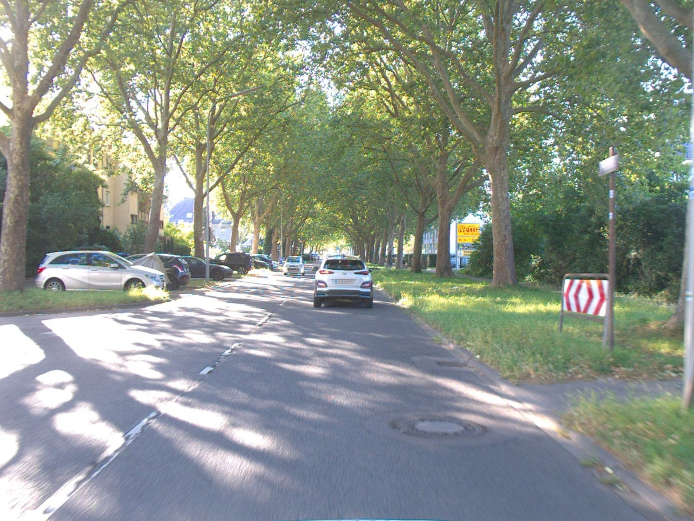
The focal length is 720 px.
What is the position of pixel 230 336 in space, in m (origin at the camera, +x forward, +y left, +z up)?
(14.14, 2.30, -1.42)

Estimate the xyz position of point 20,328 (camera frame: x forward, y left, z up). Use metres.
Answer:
(14.57, 6.67, -1.32)

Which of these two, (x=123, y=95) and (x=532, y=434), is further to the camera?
(x=123, y=95)

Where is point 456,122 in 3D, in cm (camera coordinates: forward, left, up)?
(3027, -461, 555)

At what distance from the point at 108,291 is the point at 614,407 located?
19.4m

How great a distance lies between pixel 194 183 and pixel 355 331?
41.8 m

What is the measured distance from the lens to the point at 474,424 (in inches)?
273

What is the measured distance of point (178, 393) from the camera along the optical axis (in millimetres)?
8129

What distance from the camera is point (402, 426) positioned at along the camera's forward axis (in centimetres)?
675

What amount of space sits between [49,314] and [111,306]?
7.33 ft

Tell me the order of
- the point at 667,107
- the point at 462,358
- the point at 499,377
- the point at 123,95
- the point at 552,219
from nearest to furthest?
the point at 499,377
the point at 462,358
the point at 667,107
the point at 123,95
the point at 552,219

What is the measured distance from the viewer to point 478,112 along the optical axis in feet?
103

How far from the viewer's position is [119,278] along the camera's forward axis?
24590mm

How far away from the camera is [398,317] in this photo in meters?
19.0

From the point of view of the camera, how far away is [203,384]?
8704mm

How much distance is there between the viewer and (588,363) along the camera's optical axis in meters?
9.66

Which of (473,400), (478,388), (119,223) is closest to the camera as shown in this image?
(473,400)

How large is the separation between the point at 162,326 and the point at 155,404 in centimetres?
838

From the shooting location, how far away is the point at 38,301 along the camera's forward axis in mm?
18316

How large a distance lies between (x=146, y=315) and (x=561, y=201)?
1136 inches

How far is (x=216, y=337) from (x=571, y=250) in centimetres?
2605

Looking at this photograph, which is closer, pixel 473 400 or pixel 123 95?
pixel 473 400

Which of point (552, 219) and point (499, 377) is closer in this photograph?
point (499, 377)
